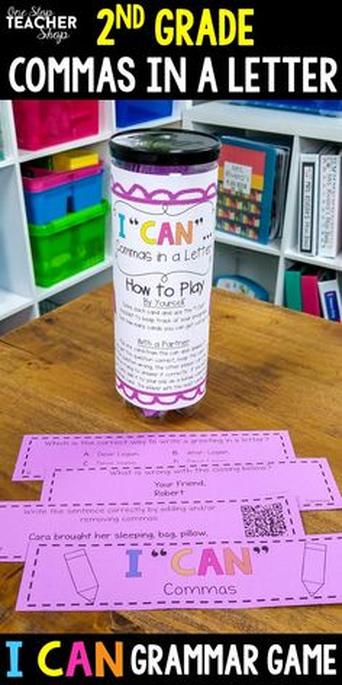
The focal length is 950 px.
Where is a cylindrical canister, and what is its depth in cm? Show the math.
Location: (163, 263)
Edges: (160, 414), (165, 129)
Size in pixels = √((165 - 160)² + (414 - 129)²) = 285 px
Actual size ≈ 19.9 cm
Depth = focal length · actual size / size in pixels = 950 · 19.9 / 285 = 66.3 cm
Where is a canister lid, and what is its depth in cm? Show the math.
Location: (165, 147)
Edges: (110, 145), (219, 148)
Size in pixels = √((219 - 110)² + (148 - 145)²) = 109 px
Actual size ≈ 7.4 cm
Depth = focal length · actual size / size in pixels = 950 · 7.4 / 109 = 64.5 cm
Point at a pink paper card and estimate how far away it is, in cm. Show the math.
Location: (147, 449)
Edges: (19, 454), (292, 446)
Size in pixels = √((292 - 19)² + (454 - 446)²) = 273 px
Actual size ≈ 19.8 cm
Depth = focal length · actual size / size in pixels = 950 · 19.8 / 273 = 68.9 cm
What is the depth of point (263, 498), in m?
0.652
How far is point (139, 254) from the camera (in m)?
0.660
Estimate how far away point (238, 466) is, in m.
0.674
